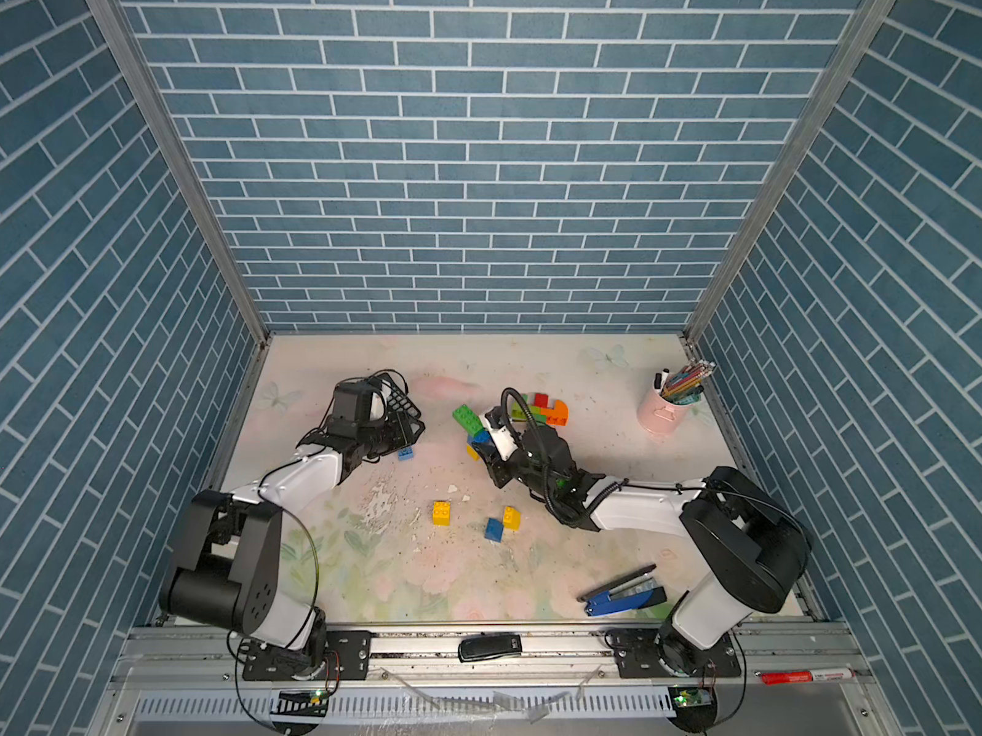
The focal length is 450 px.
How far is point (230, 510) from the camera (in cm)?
48.6
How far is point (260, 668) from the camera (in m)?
0.737
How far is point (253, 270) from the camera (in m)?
1.116
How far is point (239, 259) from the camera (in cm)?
108.0
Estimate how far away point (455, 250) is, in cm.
106.8
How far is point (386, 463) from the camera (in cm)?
98.6
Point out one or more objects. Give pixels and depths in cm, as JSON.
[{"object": "blue lego brick", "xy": [494, 529], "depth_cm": 87.3}, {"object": "yellow lego brick", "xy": [512, 520], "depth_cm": 89.1}, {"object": "yellow lego brick", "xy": [440, 515], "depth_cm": 87.6}, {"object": "blue black stapler", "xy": [623, 595], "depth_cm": 79.6}, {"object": "black usb dongle", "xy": [497, 644], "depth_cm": 73.3}, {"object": "coloured pencils bundle", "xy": [683, 387], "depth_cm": 96.8}]
